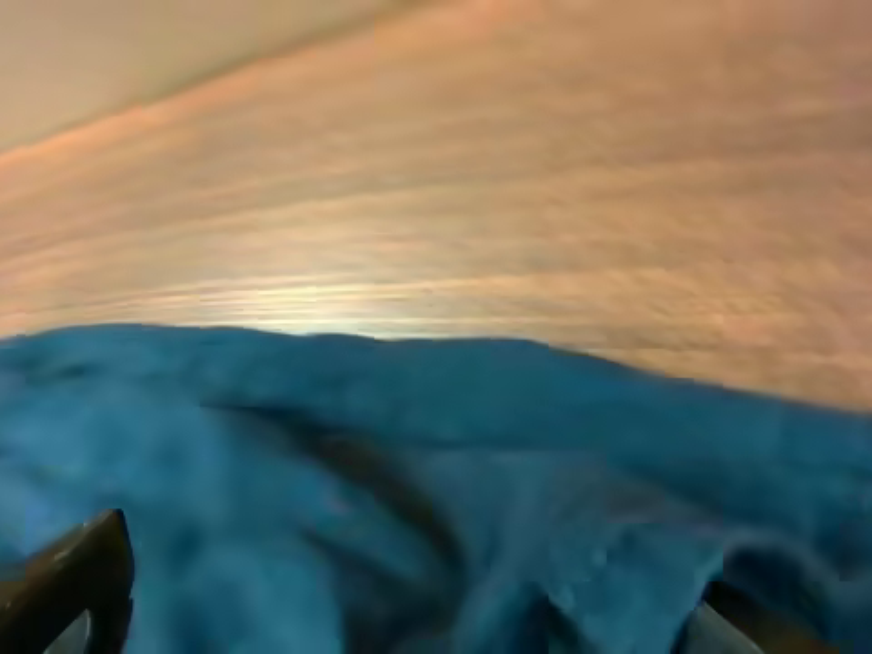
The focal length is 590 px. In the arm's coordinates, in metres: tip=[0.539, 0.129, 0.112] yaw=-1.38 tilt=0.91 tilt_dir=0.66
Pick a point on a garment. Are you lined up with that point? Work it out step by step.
Garment: at (480, 493)
Spot straight below the gripper: (543, 542)
Offset right in the image ≈ -0.021 m
Offset up in the image ≈ 0.016 m
Image right, in the arm's axes = (cos(yaw), sin(yaw)) = (cos(-1.38), sin(-1.38)) = (0.190, -0.982)
Image up, in the arm's axes = (-sin(yaw), cos(yaw)) = (0.982, 0.190)
Move = offset right × image right + offset up × image up = -0.021 × (0.190, -0.982) + 0.016 × (0.982, 0.190) = (0.012, 0.024) m
Target = tip + move = (0.539, 0.129) + (0.012, 0.024) = (0.551, 0.153) m
Length of the move = √(0.012² + 0.024²) = 0.027 m
Lined up (within 0.02 m)? 0.027 ≥ 0.02, so no
